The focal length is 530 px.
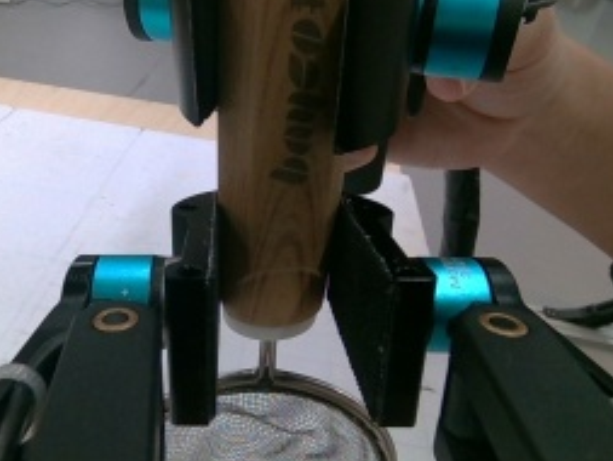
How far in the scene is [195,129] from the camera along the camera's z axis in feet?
1.66

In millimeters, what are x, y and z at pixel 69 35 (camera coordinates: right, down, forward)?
(-1206, -996, 2500)

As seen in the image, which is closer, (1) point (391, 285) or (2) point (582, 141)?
(1) point (391, 285)

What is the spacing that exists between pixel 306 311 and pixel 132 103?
50.4cm

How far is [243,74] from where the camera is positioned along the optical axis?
81 millimetres

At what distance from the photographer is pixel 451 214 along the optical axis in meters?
0.25

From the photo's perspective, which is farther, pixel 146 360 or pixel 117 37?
pixel 117 37

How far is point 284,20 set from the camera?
7.8 cm

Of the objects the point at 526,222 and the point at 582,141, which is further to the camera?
the point at 526,222

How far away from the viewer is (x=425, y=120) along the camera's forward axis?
0.723ft

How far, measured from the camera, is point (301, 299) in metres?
0.09

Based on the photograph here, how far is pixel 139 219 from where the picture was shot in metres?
0.37

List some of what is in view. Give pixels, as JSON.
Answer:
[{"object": "mesh", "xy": [275, 454]}]

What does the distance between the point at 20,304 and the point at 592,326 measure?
1.39m

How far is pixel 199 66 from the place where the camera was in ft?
0.26

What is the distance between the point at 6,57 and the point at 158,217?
227.9 cm

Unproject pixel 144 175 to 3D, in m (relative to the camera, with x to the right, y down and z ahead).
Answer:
(-0.133, -0.045, 0.416)

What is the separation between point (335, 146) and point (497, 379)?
4.3cm
